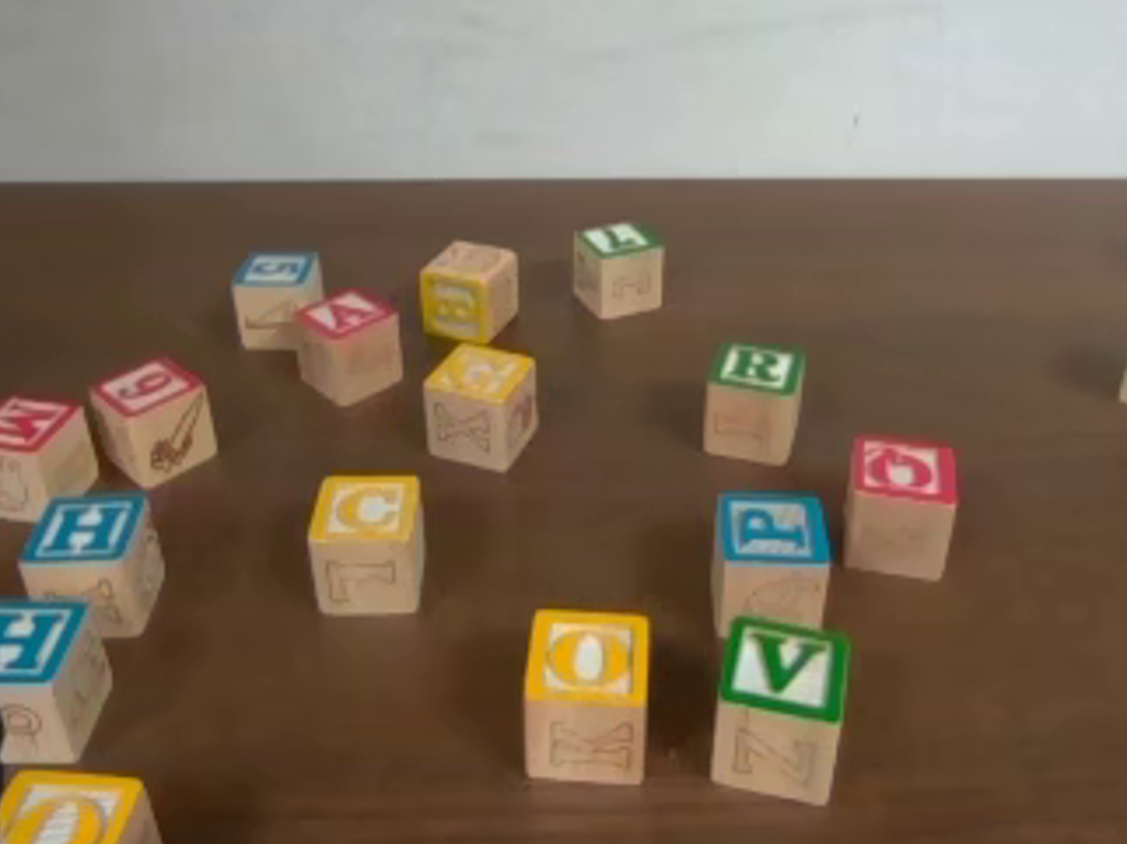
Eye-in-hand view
The longest measurement of the wooden block located at (785,667) is around four centimetres.
For the yellow-faced cube located at (481,411), the width is four centimetres.
The span of the wooden block located at (785,667) from edge to edge is three centimetres.
Measured from the camera, the yellow-faced cube located at (481,411) is thirty-nine centimetres away.
From the lens, the wooden block located at (785,667) is about twenty-eight centimetres away.
